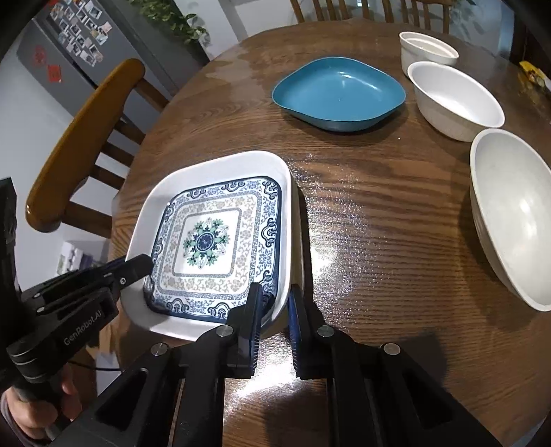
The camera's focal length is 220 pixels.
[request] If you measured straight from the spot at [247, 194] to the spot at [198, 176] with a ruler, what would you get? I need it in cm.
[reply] 6 cm
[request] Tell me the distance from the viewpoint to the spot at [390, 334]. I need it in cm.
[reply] 12 cm
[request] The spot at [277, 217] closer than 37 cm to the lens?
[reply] Yes
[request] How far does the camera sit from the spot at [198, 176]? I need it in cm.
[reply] 19 cm
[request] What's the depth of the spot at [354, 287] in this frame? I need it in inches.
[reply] 5 in
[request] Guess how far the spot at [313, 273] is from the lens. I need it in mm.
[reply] 149 mm
